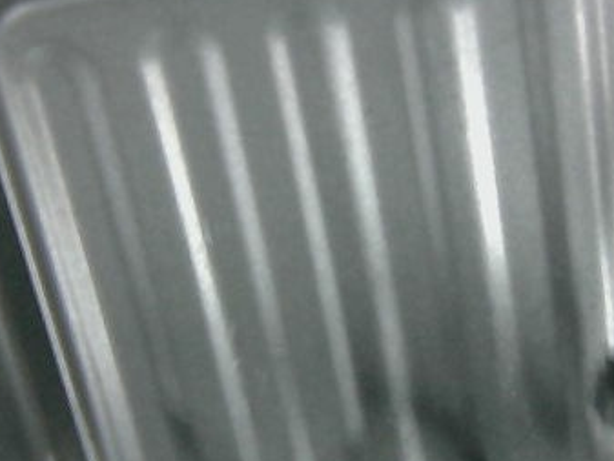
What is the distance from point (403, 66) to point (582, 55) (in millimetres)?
29

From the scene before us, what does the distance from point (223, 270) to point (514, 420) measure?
0.193 ft

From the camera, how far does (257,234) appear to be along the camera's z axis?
146mm

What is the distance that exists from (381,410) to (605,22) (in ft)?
0.253

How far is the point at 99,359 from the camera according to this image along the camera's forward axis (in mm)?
154

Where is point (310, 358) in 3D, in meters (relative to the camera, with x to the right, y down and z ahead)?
(0.001, 0.023, 0.151)

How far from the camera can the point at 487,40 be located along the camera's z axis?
0.134 m

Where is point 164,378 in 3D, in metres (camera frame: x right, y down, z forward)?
(-0.025, 0.026, 0.154)

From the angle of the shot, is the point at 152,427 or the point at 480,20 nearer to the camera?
the point at 480,20

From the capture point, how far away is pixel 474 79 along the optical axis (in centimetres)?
13.6

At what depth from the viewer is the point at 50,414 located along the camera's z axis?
157 mm

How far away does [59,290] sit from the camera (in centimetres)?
15.1

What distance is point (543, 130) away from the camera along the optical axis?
13.7cm

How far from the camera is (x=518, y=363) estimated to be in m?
0.148

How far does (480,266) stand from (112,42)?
0.070 m

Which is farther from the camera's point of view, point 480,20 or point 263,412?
point 263,412

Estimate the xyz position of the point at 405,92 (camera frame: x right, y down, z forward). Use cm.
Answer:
(1.6, -2.3, 13.7)

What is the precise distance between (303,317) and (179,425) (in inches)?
1.21

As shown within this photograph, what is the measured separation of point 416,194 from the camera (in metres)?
0.142
